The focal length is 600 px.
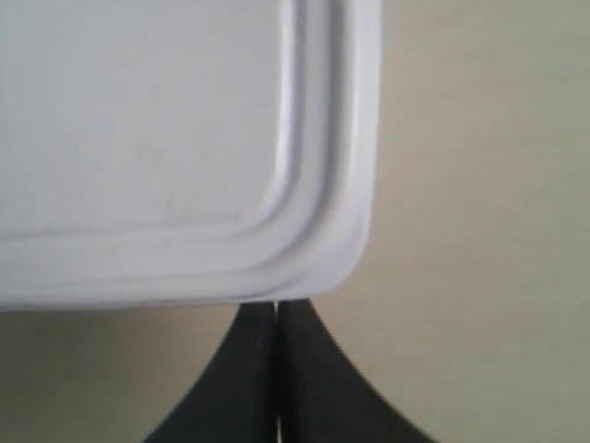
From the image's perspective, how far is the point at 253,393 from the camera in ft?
0.28

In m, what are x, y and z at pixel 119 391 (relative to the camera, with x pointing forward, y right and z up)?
(0.194, -0.056, -0.054)

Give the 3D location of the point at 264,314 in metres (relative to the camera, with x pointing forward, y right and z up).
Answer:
(0.108, -0.006, -0.017)

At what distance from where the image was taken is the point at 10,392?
0.20m

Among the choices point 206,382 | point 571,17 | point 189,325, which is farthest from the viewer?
point 189,325

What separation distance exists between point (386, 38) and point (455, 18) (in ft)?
0.06

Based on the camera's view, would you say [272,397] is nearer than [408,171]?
Yes

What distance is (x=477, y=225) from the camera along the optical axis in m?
0.17

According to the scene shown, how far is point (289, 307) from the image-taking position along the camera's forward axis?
113 mm

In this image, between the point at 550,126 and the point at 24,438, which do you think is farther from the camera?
the point at 24,438

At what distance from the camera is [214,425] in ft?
0.25

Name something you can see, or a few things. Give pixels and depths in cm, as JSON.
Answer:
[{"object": "container", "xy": [88, 68], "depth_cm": 17.1}]

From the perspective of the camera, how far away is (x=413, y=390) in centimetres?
17.2

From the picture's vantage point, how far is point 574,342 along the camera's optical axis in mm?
161

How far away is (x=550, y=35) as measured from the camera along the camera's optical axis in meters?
0.16

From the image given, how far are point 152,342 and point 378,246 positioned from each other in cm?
7.7

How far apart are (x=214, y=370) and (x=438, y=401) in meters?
0.10

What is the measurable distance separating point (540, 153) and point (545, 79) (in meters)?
0.02
